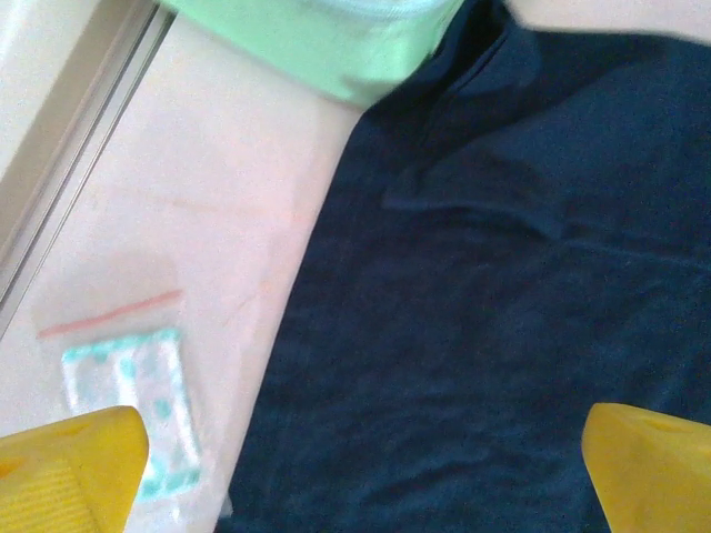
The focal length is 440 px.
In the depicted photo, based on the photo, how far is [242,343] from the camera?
0.826 ft

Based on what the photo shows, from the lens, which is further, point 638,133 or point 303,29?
point 638,133

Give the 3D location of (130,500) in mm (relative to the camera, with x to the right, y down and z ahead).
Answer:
(-47, 49, 89)

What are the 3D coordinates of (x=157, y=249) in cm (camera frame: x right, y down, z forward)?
(-12.1, -1.0, 26.4)

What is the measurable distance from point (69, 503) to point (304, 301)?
18.4cm

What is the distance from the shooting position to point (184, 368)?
25.0cm

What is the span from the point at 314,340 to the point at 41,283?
6.78 inches

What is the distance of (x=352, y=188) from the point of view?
26.2cm

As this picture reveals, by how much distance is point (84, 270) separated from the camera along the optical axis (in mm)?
264

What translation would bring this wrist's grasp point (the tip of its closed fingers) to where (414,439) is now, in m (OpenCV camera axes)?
(0.030, 0.059, 0.143)

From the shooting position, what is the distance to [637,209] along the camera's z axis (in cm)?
25.2

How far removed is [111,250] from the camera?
0.265 metres

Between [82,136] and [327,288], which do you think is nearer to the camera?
[327,288]

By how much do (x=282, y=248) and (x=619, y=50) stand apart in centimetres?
24.1

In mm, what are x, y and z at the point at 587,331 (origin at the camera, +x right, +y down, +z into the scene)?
(129, 37, 243)

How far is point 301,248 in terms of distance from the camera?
0.260 m

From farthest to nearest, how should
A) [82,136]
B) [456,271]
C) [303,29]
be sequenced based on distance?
[82,136]
[456,271]
[303,29]

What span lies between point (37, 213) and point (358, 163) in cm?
20.5

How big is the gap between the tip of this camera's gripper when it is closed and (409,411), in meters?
0.155

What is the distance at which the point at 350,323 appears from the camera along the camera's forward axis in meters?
0.249

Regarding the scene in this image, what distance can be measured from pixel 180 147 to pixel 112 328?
11.8 centimetres

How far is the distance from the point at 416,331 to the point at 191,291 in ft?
0.438

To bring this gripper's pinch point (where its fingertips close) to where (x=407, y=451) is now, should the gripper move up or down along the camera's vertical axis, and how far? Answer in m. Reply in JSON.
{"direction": "down", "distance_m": 0.066}

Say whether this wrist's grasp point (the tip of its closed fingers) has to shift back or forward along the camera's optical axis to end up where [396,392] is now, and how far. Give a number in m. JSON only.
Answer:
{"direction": "forward", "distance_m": 0.148}

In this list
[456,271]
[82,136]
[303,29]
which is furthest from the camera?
[82,136]

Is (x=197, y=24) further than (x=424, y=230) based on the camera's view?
Yes

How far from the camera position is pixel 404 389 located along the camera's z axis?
0.242 m
